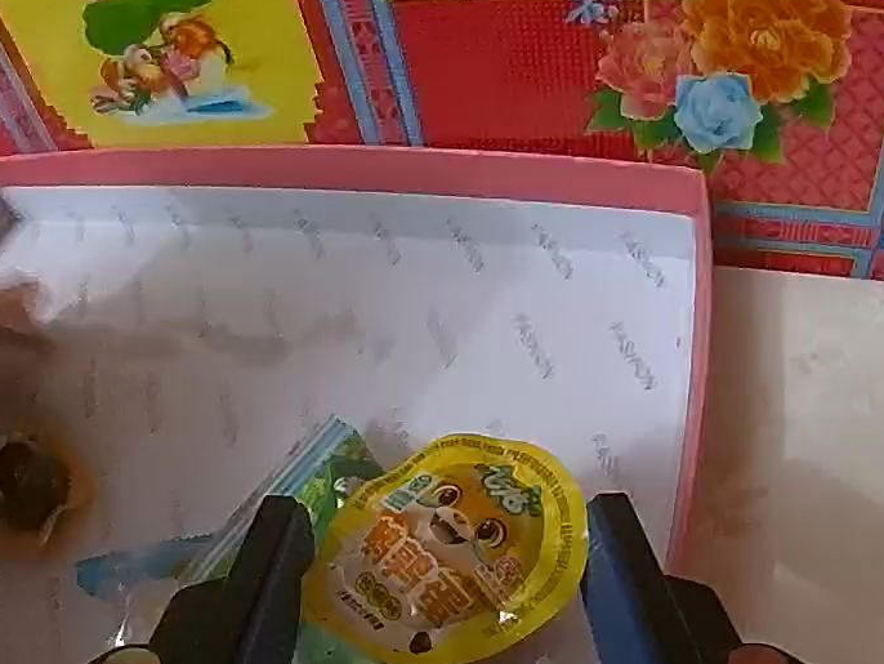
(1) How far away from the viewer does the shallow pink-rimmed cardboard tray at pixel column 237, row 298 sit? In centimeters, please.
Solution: 24.3
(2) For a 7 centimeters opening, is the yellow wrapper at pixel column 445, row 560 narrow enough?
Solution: yes
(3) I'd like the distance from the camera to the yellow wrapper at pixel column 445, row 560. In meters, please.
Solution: 0.111
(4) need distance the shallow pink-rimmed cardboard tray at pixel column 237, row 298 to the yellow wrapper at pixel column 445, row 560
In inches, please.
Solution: 6.0
